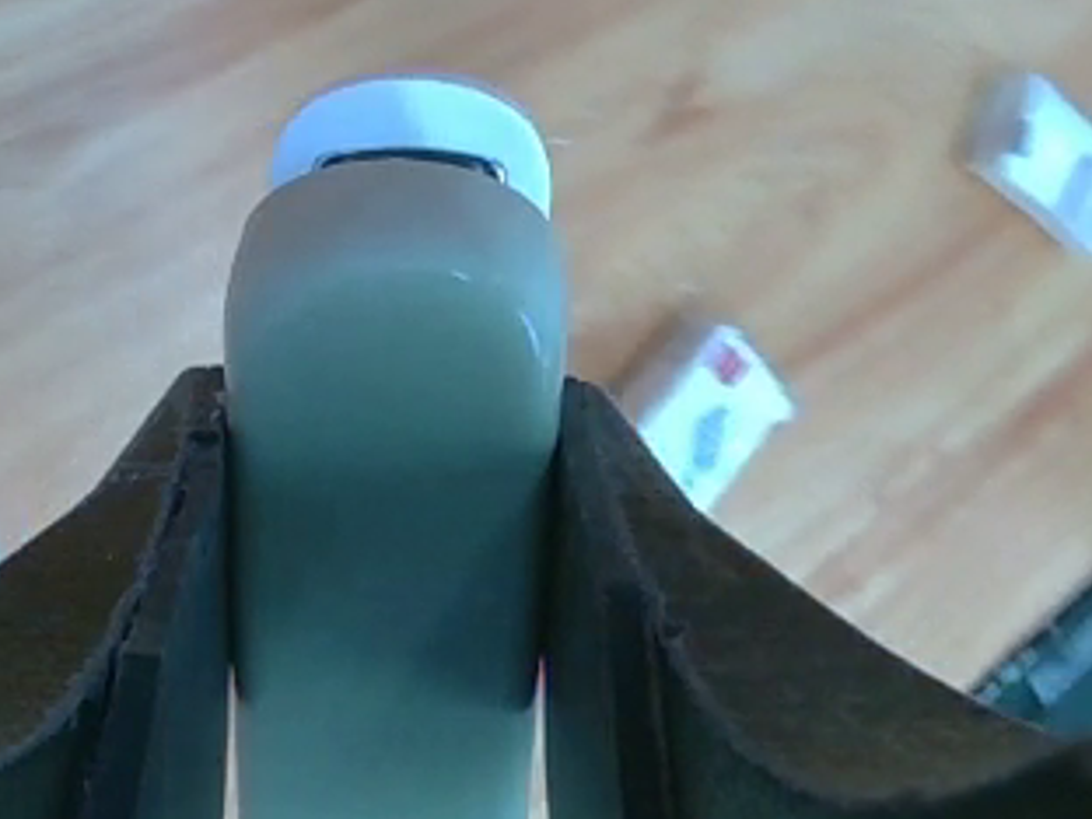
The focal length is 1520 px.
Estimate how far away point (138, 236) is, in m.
0.298
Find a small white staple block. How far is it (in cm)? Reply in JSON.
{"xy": [1037, 152], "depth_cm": 42.1}
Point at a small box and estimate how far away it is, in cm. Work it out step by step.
Pixel: (708, 404)
Edges: (651, 353), (752, 454)
Apparent size = √((752 − 651)² + (454 − 353)²) = 143 px
True size ≈ 3.4 cm
Distance from the camera = focal length × true size ÷ apparent size = 1520 × 3.4 ÷ 143 = 36.1 cm
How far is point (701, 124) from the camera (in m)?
0.372
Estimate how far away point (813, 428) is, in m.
0.400
